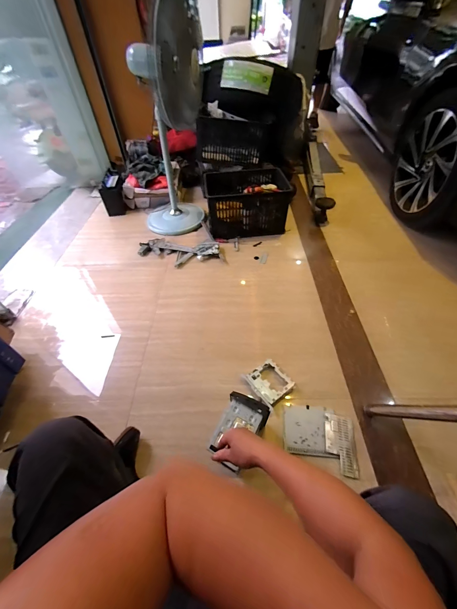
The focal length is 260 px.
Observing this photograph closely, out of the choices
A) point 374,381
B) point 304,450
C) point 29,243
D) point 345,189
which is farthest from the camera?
point 345,189

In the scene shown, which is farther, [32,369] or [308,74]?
[308,74]

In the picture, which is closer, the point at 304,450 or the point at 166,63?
the point at 304,450

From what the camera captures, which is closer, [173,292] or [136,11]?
[173,292]

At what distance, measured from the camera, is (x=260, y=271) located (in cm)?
149.3

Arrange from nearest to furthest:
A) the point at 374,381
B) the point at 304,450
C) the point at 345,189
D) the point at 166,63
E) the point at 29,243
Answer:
1. the point at 304,450
2. the point at 374,381
3. the point at 166,63
4. the point at 29,243
5. the point at 345,189

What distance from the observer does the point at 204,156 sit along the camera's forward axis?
1927 mm

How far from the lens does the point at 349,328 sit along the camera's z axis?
1.16 meters

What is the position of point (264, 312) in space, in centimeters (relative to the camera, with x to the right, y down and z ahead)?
(17.9, 3.9, 131.1)

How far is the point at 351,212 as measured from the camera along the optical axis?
5.809 feet

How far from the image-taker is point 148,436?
35.70 inches

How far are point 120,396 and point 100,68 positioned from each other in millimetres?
2539

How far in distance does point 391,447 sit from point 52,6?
321.8 cm

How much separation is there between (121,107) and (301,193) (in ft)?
5.65

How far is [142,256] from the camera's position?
1.56 meters

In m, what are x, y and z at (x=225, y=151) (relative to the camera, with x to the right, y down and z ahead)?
(-0.022, -1.123, 1.908)

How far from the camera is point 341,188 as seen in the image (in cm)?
202.1

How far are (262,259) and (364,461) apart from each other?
1064 mm

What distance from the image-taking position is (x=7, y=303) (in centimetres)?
133.1

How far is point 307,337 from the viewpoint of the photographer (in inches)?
45.19

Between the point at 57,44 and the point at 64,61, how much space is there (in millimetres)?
91

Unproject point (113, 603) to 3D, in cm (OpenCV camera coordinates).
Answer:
(-7.4, 19.0, 16.6)

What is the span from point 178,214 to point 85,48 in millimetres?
1475
